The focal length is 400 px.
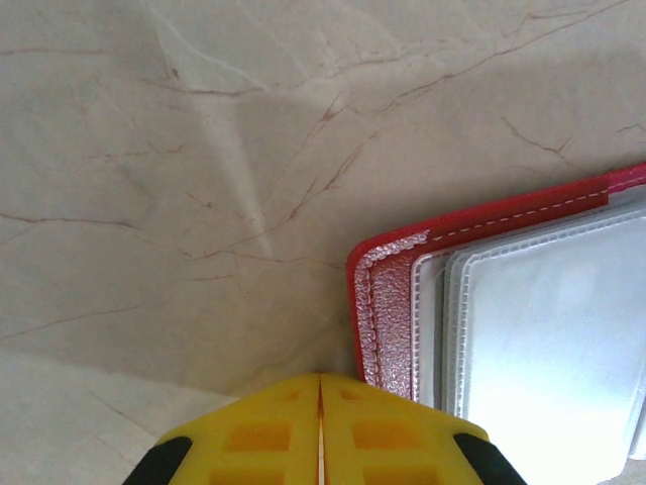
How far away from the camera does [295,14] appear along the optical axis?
0.061 m

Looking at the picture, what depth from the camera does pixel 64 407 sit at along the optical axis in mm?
80

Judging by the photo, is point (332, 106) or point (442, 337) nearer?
point (332, 106)

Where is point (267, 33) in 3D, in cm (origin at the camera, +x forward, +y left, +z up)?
(6.1, 0.8, 3.2)

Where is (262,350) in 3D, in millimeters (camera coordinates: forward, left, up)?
(85, 12, -23)

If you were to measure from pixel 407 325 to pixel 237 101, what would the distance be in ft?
0.186

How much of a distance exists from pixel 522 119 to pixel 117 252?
0.080 metres

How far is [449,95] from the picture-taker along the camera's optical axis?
0.071 metres

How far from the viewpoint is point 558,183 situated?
0.084m

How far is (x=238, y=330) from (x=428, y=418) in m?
0.040

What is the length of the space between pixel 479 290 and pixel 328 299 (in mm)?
31

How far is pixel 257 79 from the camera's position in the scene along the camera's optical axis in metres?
0.063

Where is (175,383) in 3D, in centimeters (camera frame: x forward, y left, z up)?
(8.4, 3.0, -3.0)

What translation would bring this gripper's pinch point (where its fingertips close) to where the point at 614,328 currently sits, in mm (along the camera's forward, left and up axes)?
(1, -71, 15)

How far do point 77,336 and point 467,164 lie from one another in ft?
0.269

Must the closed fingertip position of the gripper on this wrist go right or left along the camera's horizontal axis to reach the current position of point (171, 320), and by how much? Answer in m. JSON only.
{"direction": "left", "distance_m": 0.029}

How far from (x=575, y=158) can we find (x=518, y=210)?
1.8 centimetres

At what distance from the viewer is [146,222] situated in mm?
68

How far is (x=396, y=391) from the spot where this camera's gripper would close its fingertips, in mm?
18

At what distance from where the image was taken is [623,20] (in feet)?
0.238

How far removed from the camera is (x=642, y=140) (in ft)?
0.278

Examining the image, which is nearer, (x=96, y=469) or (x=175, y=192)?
(x=175, y=192)

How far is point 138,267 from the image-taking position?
0.234ft
